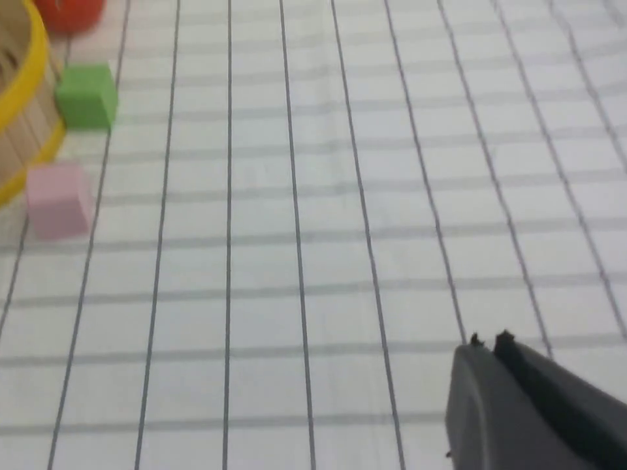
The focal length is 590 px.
Is the pink cube more than 8.3 cm wide, edge to edge? Return a boolean.
False
